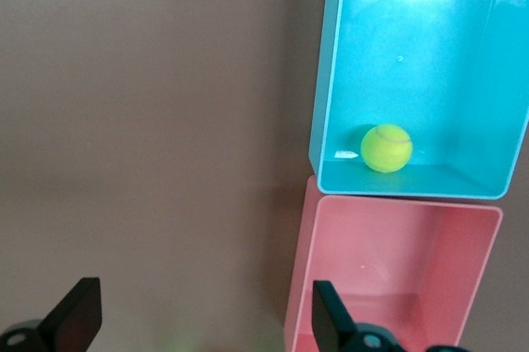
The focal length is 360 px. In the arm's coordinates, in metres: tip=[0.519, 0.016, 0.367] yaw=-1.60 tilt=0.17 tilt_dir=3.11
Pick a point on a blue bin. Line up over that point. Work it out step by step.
Blue bin: at (326, 72)
Spot straight below the gripper: (223, 126)
Offset right in the picture ≈ 0.126 m
Offset up in the picture ≈ 0.080 m
Picture right, in the arm's axes = (cos(yaw), sin(yaw)) = (cos(-1.60), sin(-1.60)) = (-0.029, -1.000)
Picture up, in the arm's axes = (-sin(yaw), cos(yaw)) = (1.000, -0.029)
Move = offset right × picture right + offset up × picture up = 0.126 × (-0.029, -1.000) + 0.080 × (1.000, -0.029) = (0.076, -0.128) m
Goal = tip + move = (0.519, 0.016) + (0.076, -0.128) = (0.595, -0.112) m
Length of the move = √(0.076² + (-0.128)²) = 0.149 m
Already lined up (within 0.02 m)? 0.149 ≥ 0.02, so no
